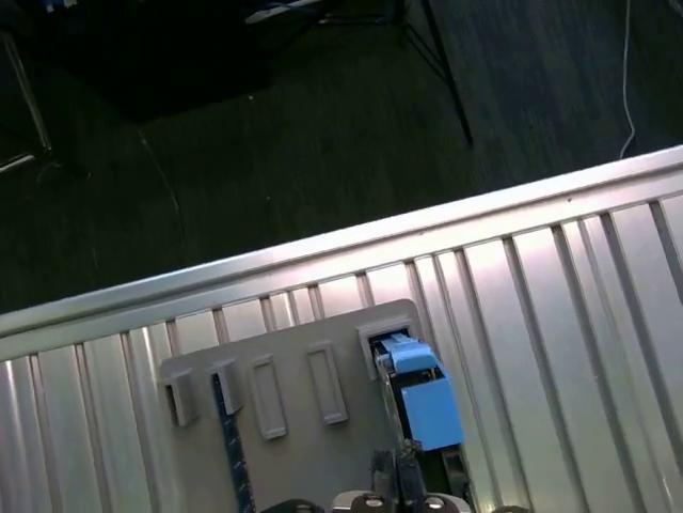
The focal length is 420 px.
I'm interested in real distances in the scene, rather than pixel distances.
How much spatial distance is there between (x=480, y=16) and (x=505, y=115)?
0.968ft

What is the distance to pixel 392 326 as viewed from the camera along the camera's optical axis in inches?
11.96

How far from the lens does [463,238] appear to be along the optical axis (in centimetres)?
33.1

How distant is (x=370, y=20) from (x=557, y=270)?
1.052m

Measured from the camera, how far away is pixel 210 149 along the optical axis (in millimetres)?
1139

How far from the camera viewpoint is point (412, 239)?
33.2 centimetres

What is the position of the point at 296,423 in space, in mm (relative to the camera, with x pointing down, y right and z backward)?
(122, -34, -316)

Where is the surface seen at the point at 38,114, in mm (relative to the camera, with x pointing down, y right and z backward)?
(-384, -796, -1098)

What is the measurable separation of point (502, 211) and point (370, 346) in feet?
0.491

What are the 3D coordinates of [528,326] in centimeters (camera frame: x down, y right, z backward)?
(5.1, 14.6, -32.6)

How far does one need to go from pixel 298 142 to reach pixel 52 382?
913 mm

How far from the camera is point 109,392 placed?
325 mm

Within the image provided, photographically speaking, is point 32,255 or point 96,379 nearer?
point 96,379

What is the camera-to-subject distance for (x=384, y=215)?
112.1cm

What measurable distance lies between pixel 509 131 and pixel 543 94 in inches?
5.70

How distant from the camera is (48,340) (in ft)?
1.077

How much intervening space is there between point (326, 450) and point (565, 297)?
0.218 meters

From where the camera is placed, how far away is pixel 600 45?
1149mm

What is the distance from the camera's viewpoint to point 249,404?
31.8 centimetres

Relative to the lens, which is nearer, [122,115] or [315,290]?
[315,290]
